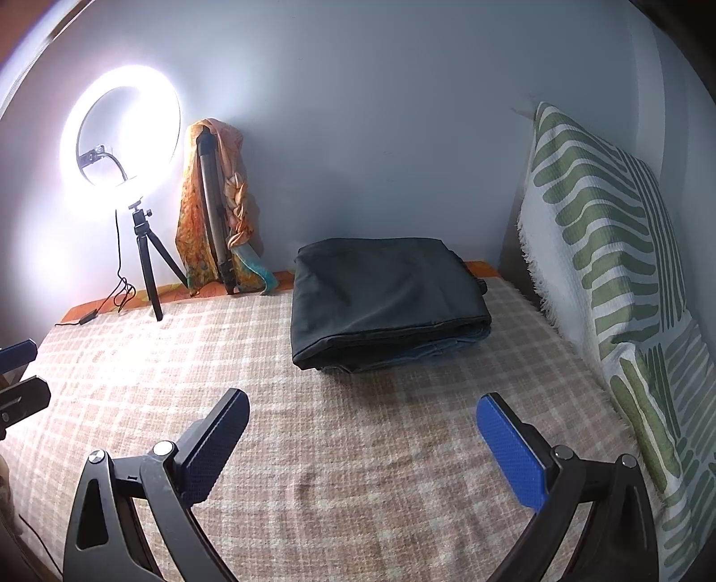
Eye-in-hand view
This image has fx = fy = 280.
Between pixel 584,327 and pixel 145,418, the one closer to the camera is pixel 145,418.
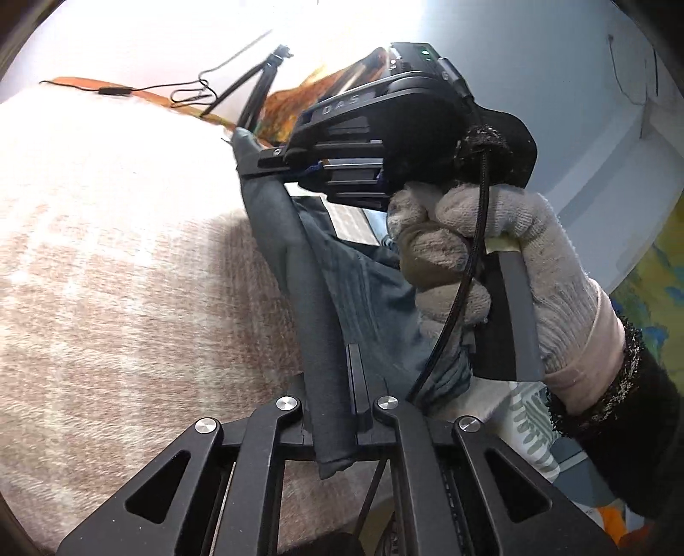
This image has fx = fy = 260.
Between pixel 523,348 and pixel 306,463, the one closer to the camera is pixel 523,348.
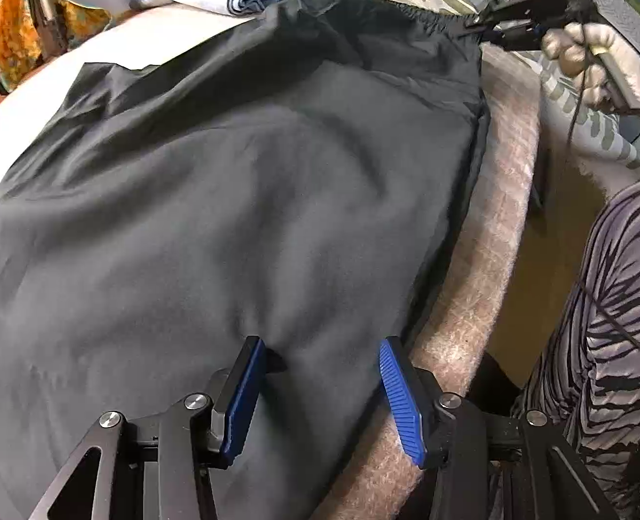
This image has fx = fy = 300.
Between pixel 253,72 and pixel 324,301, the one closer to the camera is pixel 324,301.
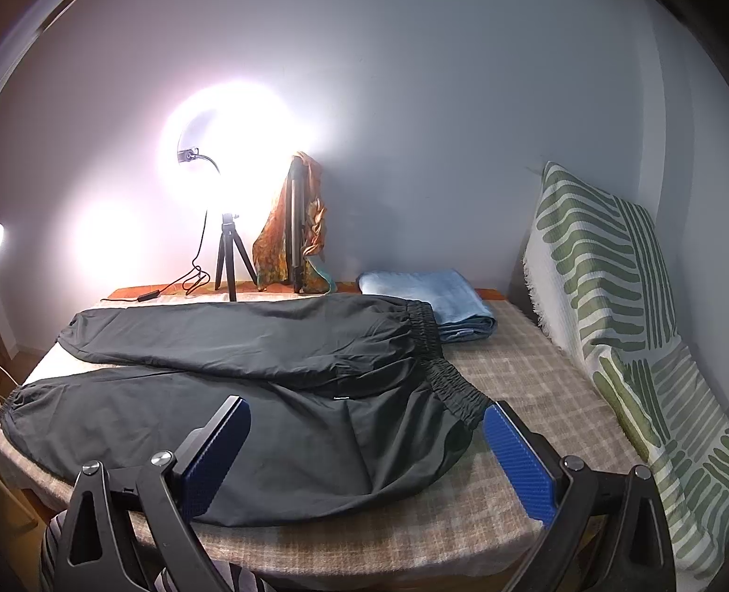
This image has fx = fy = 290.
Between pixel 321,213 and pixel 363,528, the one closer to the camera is pixel 363,528.
